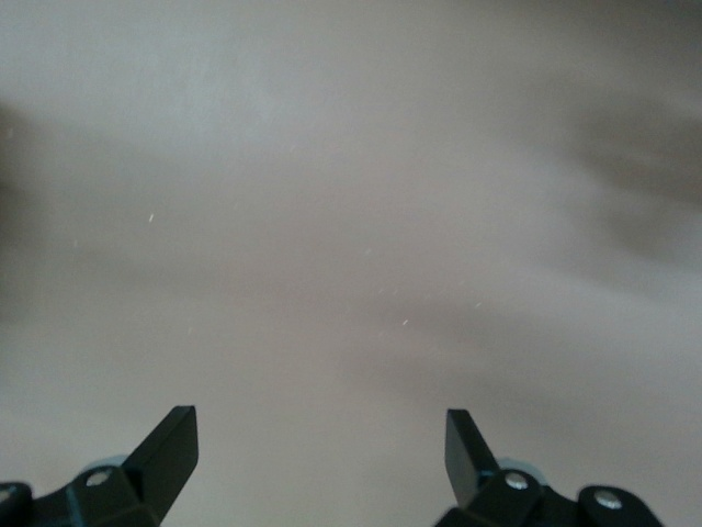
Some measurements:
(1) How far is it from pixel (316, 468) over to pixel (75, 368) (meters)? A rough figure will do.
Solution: 0.34 m.
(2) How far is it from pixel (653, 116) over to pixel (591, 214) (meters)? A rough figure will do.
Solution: 0.13 m.
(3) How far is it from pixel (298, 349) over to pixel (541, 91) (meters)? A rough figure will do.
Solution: 0.42 m.
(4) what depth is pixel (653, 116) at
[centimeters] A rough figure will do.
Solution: 48 cm.
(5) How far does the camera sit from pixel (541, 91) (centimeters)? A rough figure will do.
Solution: 48 cm.
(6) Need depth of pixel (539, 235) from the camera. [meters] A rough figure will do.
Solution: 0.50 m.
